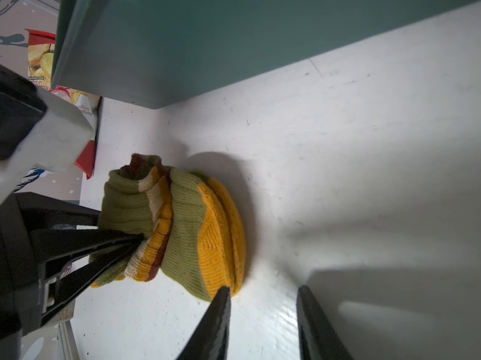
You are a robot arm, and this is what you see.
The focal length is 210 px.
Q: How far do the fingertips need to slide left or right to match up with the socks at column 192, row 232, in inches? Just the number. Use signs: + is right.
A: -1.8
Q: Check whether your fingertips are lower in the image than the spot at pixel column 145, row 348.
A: no
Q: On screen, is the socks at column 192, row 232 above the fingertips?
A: yes
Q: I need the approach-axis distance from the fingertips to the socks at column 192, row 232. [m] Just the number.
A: 0.050
